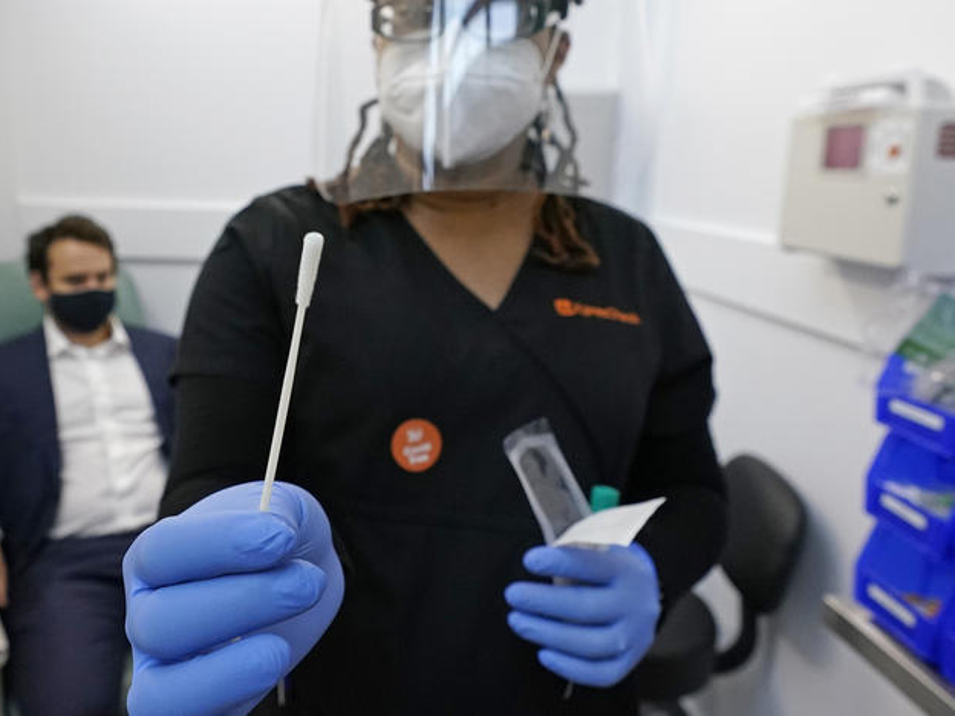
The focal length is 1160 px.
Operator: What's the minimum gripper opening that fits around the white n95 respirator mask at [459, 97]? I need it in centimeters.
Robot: 13.8 centimeters.
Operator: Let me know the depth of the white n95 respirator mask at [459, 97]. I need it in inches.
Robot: 38.6 inches.
